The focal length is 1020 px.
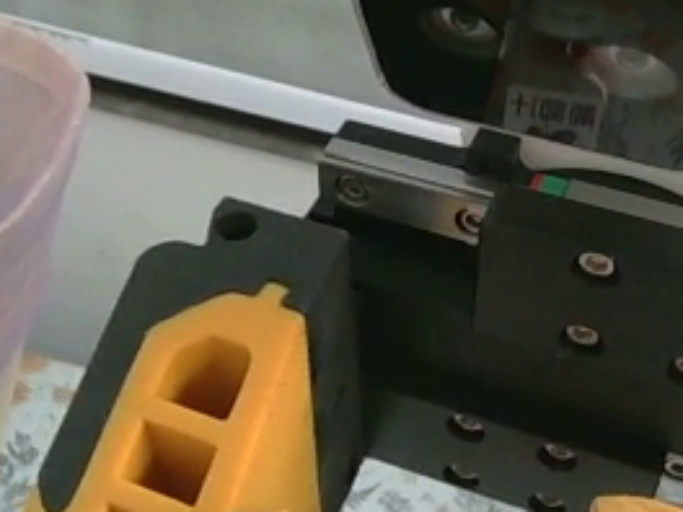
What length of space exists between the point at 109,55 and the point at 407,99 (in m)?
0.669

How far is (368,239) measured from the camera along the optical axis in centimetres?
16.6

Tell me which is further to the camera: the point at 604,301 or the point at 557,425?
the point at 557,425

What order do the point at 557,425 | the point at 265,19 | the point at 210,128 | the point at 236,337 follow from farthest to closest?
the point at 210,128 > the point at 265,19 > the point at 557,425 > the point at 236,337

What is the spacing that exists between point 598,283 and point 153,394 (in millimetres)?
61

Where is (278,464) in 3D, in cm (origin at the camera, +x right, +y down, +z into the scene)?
(-0.8, 2.8, 13.9)

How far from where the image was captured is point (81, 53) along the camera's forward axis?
2.475ft

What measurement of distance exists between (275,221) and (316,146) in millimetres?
661

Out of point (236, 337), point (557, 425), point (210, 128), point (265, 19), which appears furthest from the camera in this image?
point (210, 128)

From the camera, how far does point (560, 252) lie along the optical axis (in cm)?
13.9

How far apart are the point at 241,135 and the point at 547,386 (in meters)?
0.665

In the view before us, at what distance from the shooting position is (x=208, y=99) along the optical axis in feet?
2.499

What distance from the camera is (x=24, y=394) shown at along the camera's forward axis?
28.56 inches

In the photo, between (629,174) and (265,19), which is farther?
(265,19)

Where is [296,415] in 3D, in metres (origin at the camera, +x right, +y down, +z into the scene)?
(-0.006, 0.022, 0.142)

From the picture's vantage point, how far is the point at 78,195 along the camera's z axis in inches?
33.54

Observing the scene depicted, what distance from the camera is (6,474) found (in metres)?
0.659

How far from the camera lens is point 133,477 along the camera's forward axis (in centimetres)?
13.4

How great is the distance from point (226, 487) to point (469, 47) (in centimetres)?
6.0

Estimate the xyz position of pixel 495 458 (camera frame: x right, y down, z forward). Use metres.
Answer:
(0.026, 0.034, 0.174)

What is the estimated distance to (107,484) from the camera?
0.426 ft

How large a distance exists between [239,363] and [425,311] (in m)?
0.035

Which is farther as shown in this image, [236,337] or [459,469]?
[459,469]
